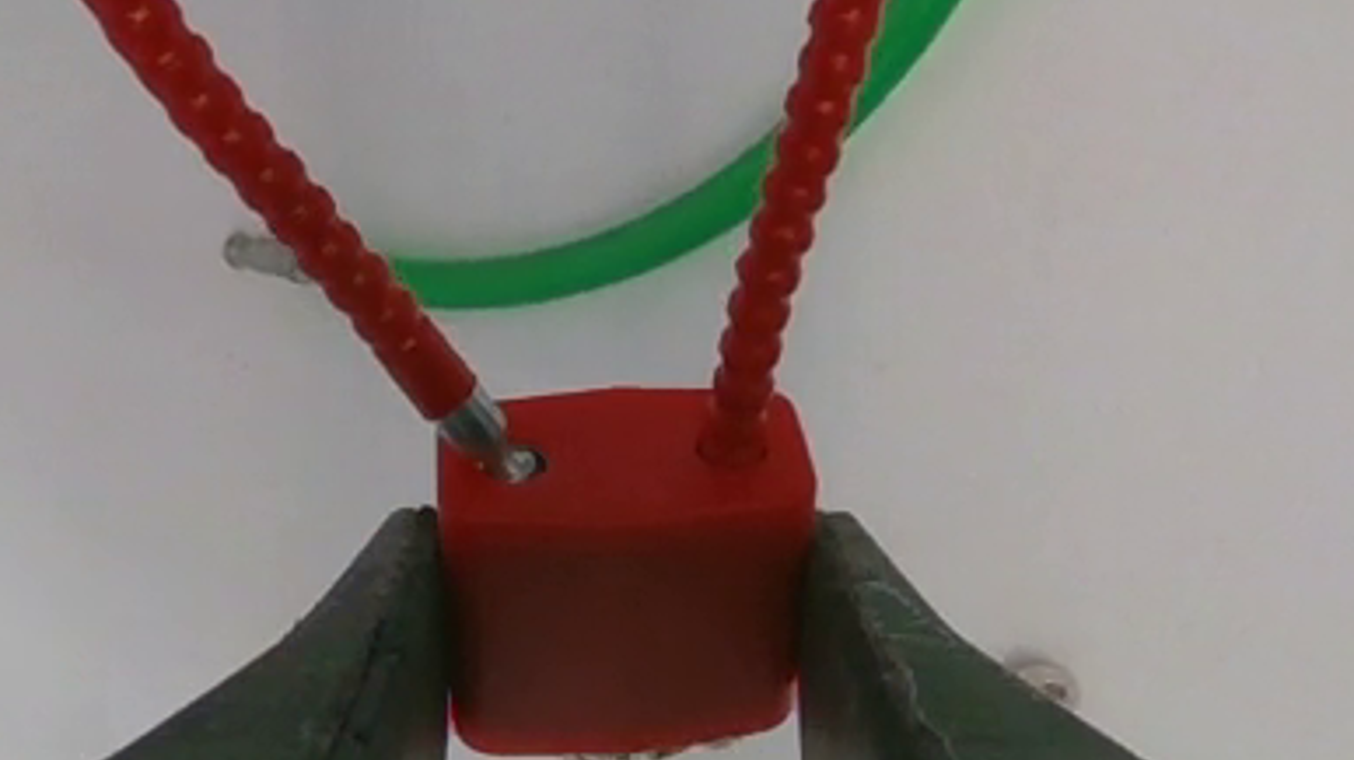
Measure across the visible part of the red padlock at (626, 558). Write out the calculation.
Real size ~ 3.4 cm
Endpoints: (626, 390), (626, 751)
Apparent size = 751 - 390 = 361 px
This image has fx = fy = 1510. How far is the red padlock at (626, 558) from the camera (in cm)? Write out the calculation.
Depth = focal length * real size / apparent size = 1510 * 3.4 / 361 = 14.2 cm
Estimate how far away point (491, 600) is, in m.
0.13
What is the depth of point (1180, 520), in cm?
28.4
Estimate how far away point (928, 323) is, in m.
0.30
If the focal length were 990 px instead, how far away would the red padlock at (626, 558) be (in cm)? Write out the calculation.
Depth = focal length * real size / apparent size = 990 * 3.4 / 361 = 9.3 cm
